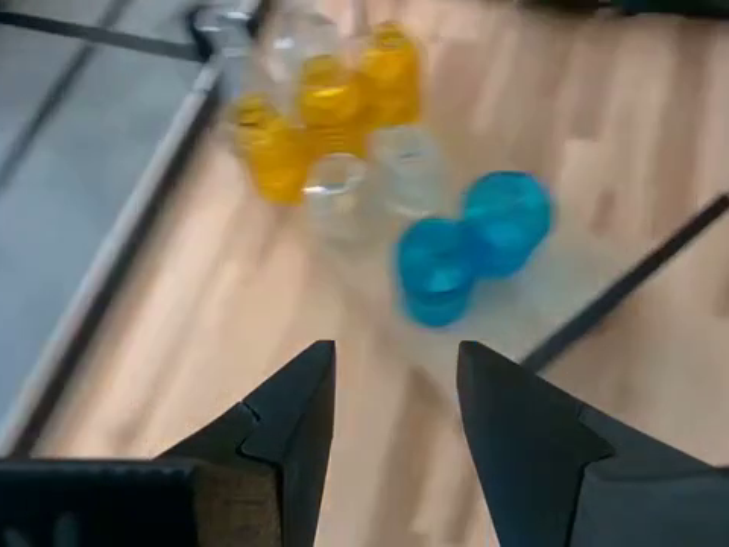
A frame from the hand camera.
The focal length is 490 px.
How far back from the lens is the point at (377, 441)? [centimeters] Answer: around 44 centimeters
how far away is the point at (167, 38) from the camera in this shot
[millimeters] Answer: around 1923 millimeters
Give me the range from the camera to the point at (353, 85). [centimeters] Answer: around 43 centimeters
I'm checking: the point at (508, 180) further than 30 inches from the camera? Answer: no
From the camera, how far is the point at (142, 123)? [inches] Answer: around 69 inches
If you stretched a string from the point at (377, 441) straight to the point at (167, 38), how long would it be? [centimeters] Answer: around 199 centimeters
